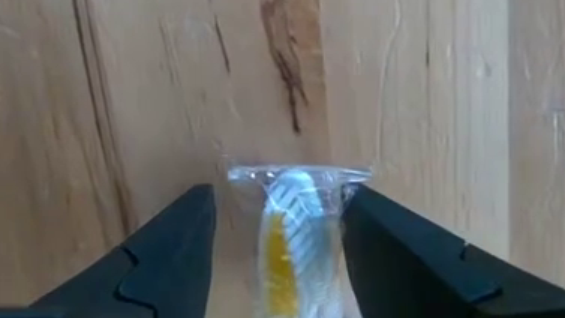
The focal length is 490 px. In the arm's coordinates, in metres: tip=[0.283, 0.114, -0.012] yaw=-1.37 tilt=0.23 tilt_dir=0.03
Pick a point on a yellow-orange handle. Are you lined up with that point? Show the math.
Yellow-orange handle: at (283, 252)
Spot straight below the gripper: (284, 199)
Gap right in the picture: about -0.001 m
Gap up in the picture: about -0.010 m
Picture right, in the arm's axes = (cos(yaw), sin(yaw)) = (cos(-1.37), sin(-1.37)) = (0.199, -0.980)
Picture up, in the arm's axes = (-sin(yaw), cos(yaw)) = (0.980, 0.199)
Move = gap right * picture right + gap up * picture up = -0.001 * (0.199, -0.980) + (-0.010) * (0.980, 0.199) = (-0.010, -0.001) m
New position = tip + move = (0.283, 0.114) + (-0.010, -0.001) = (0.273, 0.113) m
Distance to move = sqrt((-0.010)^2 + (-0.001)^2) = 0.010 m
Lined up (within 0.02 m)? 0.010 < 0.02, so yes
